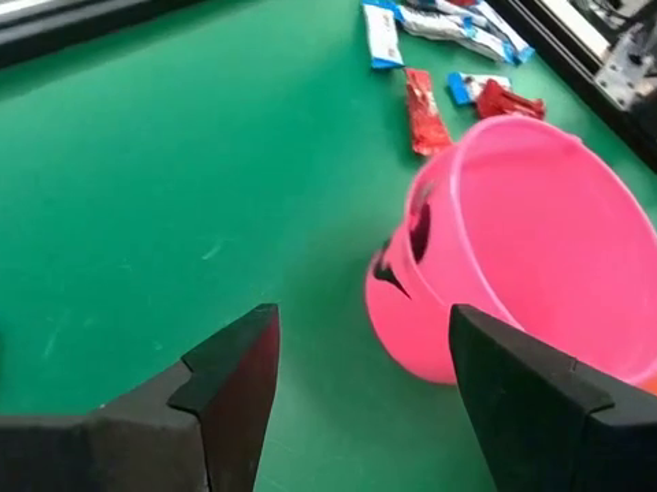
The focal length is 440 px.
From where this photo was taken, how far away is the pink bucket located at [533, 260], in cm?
30.8
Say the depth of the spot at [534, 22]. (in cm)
52.9
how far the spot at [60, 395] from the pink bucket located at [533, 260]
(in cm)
29.3
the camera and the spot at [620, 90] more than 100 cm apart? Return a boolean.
False
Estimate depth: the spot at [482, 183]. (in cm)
28.8
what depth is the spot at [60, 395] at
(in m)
0.207
